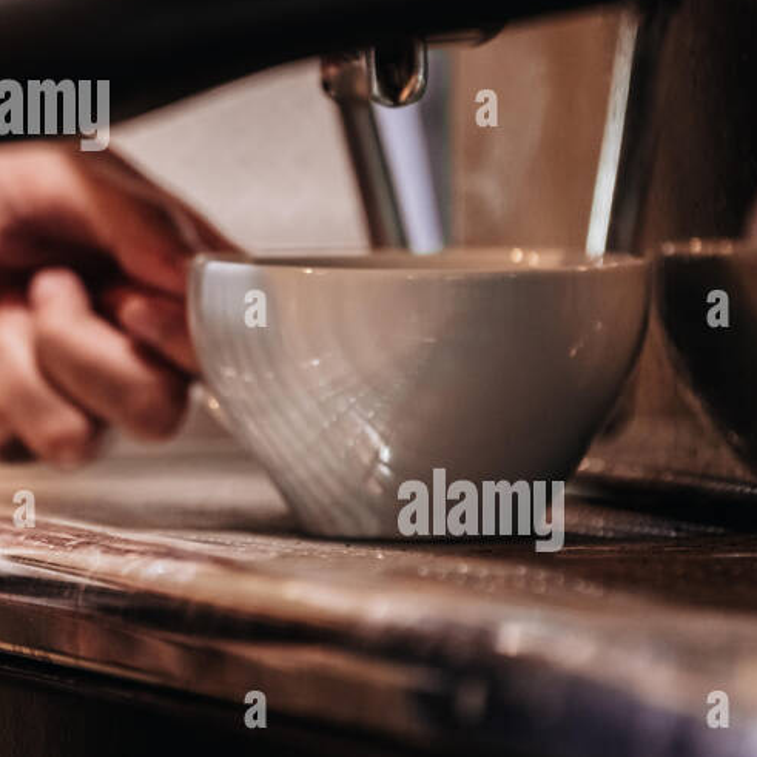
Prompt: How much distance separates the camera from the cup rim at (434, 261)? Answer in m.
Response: About 0.734 m

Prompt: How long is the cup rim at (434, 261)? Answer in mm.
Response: About 100 mm

